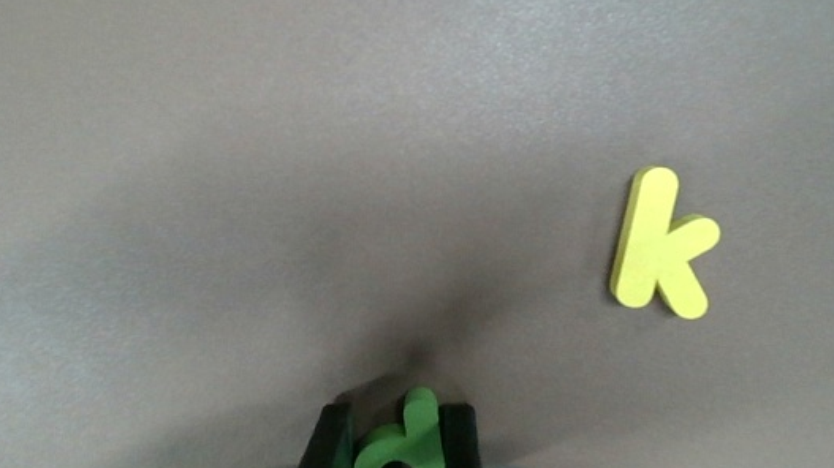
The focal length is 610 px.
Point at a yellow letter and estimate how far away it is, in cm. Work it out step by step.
Position in the image: (659, 247)
Opposite edges: (622, 232), (707, 249)
Size in the image = sqrt((707 - 622)**2 + (249 - 232)**2) = 87 px
Actual size ~ 2.0 cm
Depth = focal length * actual size / size in the image = 610 * 2.0 / 87 = 14.0 cm
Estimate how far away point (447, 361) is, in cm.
15.4
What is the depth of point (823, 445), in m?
0.154
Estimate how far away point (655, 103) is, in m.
0.145
